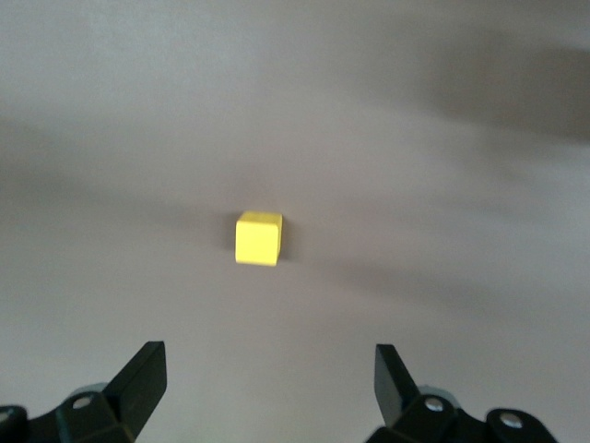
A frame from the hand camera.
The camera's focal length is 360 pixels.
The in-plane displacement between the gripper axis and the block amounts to 31 mm to the left and 22 mm up.
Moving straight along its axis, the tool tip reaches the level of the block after 255 mm.
